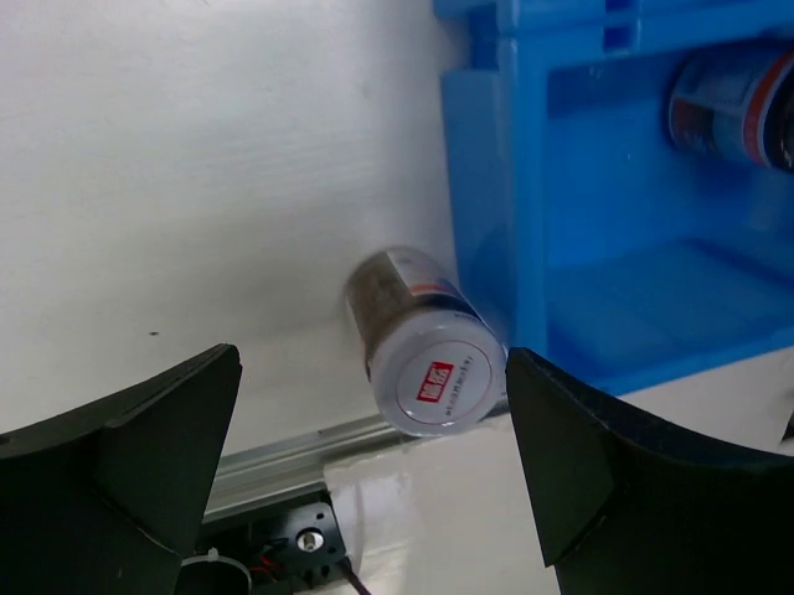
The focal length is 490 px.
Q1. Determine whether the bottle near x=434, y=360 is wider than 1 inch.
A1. Yep.

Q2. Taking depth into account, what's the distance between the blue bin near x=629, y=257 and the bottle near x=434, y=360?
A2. Approximately 7.3 inches.

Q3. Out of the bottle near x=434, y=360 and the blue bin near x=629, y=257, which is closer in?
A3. The bottle.

